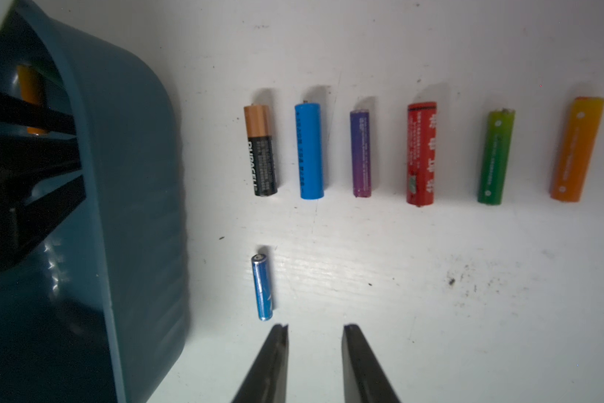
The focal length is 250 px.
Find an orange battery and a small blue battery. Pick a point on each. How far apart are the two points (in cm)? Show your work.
Orange battery: pixel (576, 150), depth ≈ 11.1 cm
Small blue battery: pixel (261, 287), depth ≈ 16.6 cm
Gap in the image plane ≈ 16.9 cm
Depth gap = 16.6 − 11.1 = 5.5 cm
Distance = √(gap in the image plane² + depth gap²) = √(16.9² + 5.5²) = 17.8 cm
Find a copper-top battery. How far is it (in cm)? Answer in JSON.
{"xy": [260, 150], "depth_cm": 13.9}
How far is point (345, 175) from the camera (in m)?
0.144
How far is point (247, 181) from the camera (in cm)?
15.9
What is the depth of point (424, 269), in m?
0.146
